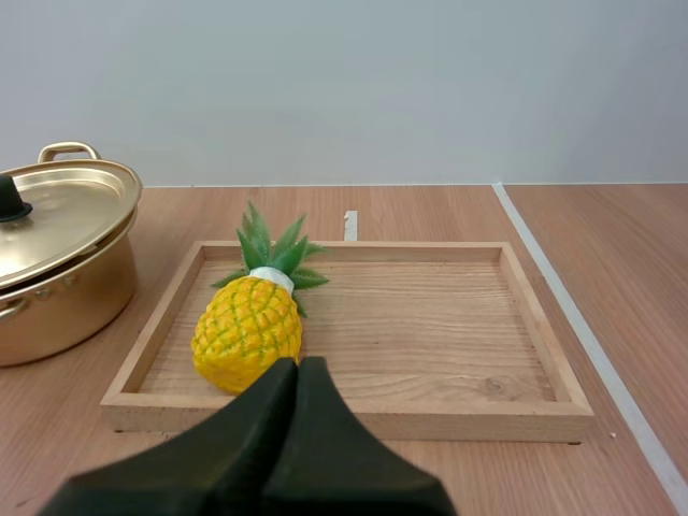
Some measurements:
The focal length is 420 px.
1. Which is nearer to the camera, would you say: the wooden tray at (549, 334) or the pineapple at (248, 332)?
pineapple
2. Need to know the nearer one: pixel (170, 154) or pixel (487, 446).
pixel (487, 446)
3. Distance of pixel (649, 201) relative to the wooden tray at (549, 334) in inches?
11.0
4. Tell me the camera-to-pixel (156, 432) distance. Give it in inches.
9.1
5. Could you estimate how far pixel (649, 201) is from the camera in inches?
17.0
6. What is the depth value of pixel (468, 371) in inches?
10.0
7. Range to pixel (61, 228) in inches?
10.8
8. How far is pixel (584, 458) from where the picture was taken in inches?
8.5
